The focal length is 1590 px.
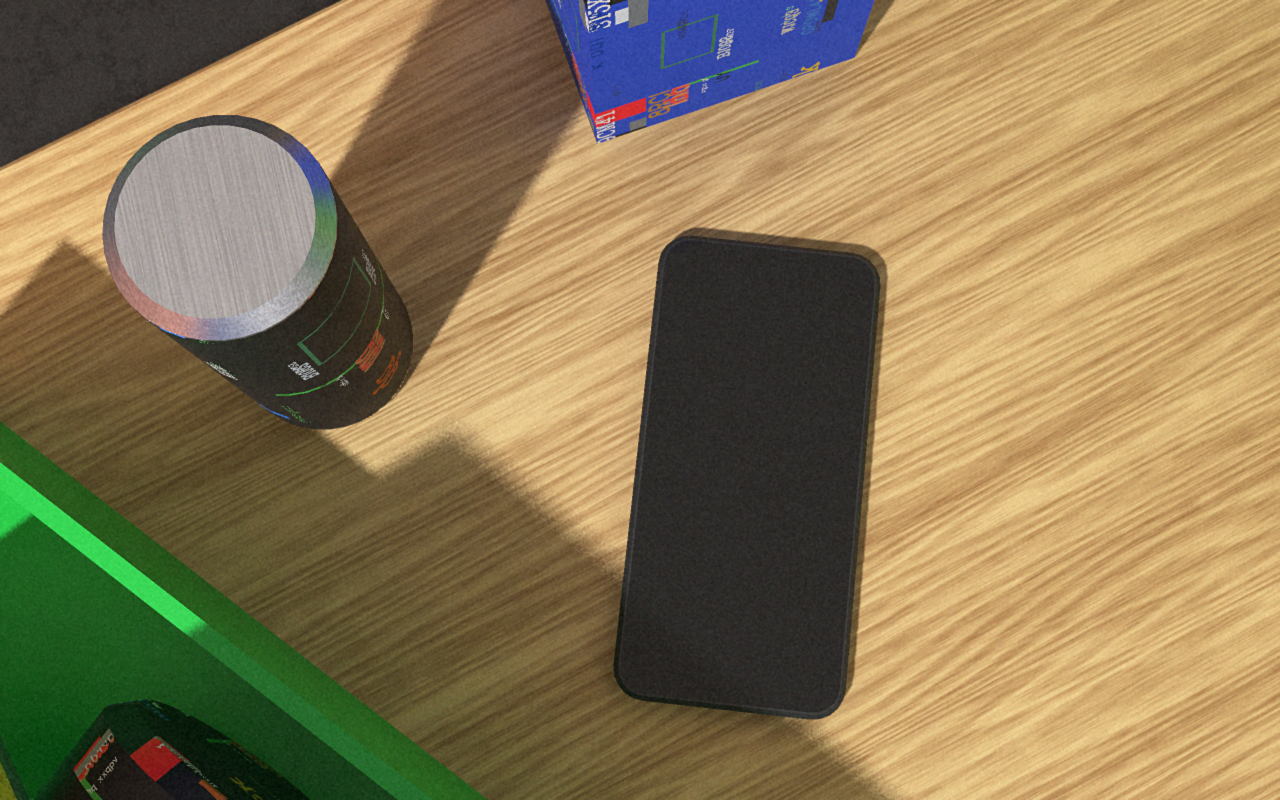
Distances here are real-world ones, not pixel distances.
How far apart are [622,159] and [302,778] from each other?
0.690ft

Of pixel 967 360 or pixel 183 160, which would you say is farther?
pixel 967 360

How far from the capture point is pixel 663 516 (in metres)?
0.471

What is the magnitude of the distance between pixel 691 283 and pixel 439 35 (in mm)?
115

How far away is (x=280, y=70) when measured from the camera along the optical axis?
505mm

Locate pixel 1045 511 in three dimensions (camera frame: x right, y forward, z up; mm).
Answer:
(122, 480, -34)

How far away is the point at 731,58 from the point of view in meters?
0.468

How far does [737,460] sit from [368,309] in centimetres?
12.5

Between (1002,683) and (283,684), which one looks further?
(1002,683)

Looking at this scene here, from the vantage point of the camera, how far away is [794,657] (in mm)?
464

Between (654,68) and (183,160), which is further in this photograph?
(654,68)

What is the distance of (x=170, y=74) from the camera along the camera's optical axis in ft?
4.169

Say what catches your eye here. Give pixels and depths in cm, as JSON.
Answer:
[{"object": "can", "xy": [258, 270], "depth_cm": 35.5}]

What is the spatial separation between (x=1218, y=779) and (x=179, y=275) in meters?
0.325

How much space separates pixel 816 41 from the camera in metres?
0.479

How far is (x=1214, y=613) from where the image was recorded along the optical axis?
47.5 cm

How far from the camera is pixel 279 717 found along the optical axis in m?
0.466

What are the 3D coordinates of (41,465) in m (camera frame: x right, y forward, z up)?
(-0.171, 0.457, -0.019)
